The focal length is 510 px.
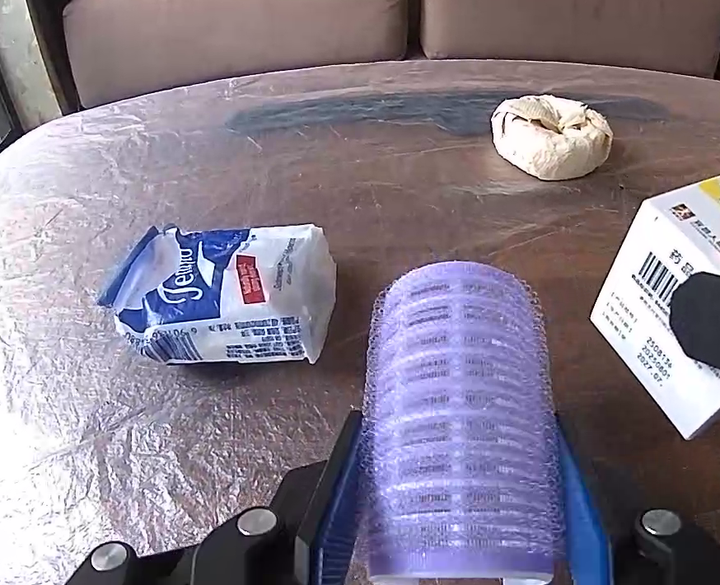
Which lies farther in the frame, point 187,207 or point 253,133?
point 253,133

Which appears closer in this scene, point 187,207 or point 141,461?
point 141,461

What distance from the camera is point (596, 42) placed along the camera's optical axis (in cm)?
118.3

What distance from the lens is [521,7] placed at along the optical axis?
1.13 metres

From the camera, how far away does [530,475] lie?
0.283ft

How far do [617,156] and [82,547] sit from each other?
0.988 feet

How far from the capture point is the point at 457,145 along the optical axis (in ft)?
0.83

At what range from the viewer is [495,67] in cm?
31.4

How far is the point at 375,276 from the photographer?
19.8 centimetres

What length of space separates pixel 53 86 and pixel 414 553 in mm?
1573

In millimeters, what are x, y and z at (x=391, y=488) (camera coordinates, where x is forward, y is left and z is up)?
(89, -5, -36)

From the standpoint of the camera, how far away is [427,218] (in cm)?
21.8

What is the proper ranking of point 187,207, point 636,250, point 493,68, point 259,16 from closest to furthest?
1. point 636,250
2. point 187,207
3. point 493,68
4. point 259,16

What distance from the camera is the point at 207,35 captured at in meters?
1.17

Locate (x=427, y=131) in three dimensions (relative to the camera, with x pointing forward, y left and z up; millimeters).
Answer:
(263, -35, 87)

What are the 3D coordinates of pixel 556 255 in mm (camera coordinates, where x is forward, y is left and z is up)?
(198, -81, 16)

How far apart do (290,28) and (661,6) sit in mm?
1030

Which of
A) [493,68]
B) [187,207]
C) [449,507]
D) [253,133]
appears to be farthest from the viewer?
[493,68]

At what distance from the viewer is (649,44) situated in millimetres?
1170

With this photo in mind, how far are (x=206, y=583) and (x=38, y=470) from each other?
0.13m

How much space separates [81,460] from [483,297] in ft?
0.49

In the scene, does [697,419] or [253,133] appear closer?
[697,419]

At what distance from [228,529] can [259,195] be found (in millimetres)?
183
